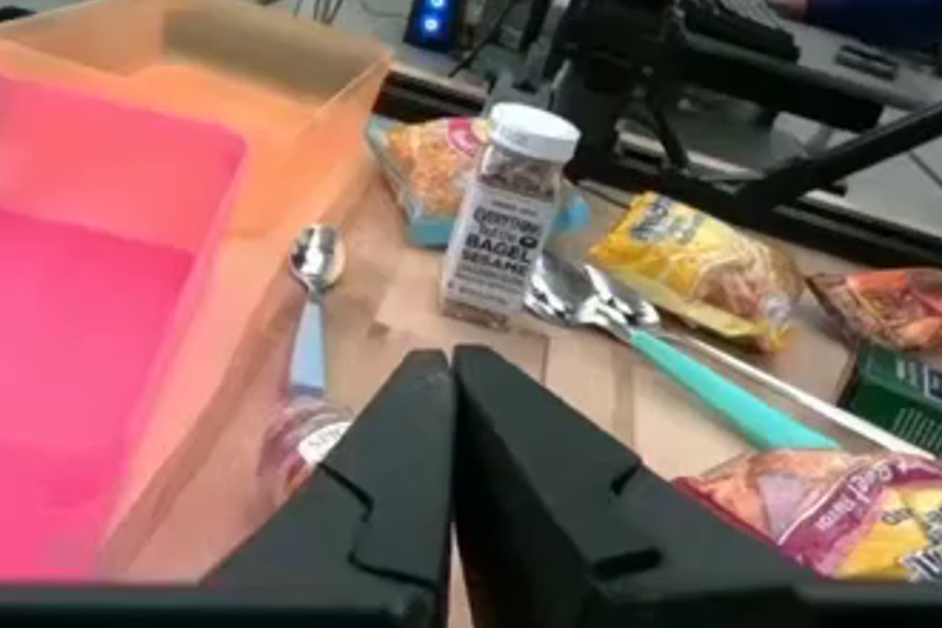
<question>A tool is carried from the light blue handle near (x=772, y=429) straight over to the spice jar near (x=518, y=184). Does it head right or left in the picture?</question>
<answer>left</answer>
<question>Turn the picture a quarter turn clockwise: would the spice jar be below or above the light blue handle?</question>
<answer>above</answer>
